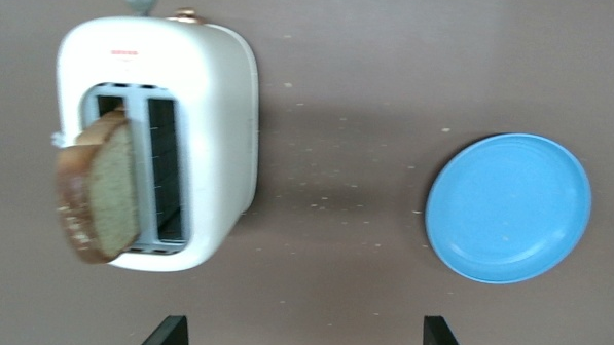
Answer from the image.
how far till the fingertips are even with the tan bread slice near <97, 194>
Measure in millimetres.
120 mm.
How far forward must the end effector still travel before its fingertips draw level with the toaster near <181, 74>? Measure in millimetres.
158 mm.
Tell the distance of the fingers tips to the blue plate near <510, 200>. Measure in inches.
16.3 in.
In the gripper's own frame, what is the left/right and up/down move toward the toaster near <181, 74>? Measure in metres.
0.108 m to the left / 0.127 m up.
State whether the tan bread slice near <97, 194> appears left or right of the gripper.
Left.
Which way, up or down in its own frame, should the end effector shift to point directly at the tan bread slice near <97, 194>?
Up.
